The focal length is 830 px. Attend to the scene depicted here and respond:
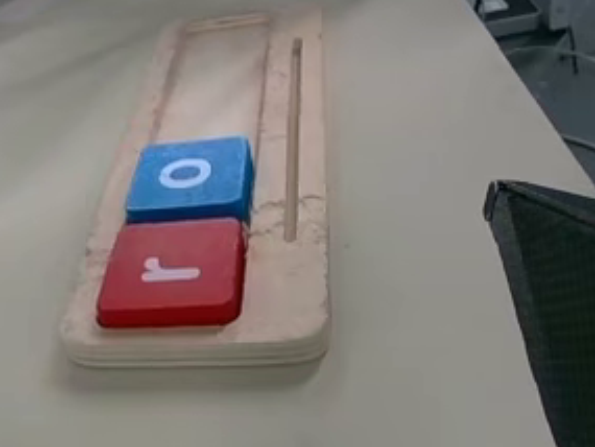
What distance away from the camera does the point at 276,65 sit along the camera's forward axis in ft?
0.85

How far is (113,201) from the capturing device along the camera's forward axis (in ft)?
0.69

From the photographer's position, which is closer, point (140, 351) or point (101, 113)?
point (140, 351)

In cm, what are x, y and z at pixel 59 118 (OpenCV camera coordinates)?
(-8.0, -3.5, 26.9)

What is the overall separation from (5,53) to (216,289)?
0.20m

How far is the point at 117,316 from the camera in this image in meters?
0.17

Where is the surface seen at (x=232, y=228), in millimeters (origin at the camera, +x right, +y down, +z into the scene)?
(-15, 1, 187)

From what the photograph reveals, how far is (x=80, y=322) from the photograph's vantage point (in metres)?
0.18

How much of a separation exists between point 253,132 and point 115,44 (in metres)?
0.10

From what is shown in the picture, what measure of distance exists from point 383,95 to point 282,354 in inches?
4.36

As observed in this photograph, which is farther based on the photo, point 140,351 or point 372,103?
point 372,103

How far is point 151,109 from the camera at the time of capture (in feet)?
0.81

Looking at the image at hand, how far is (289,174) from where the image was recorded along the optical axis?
0.21 m

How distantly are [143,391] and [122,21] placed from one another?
0.640ft

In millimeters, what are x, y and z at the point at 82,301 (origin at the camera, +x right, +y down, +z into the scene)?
(-48, 18, 181)

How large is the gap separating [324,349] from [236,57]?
0.433 feet

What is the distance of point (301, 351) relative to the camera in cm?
16.7

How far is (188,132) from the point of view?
0.24 metres

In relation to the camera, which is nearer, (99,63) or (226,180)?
(226,180)

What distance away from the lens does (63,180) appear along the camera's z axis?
0.24m

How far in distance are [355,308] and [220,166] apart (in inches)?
2.00
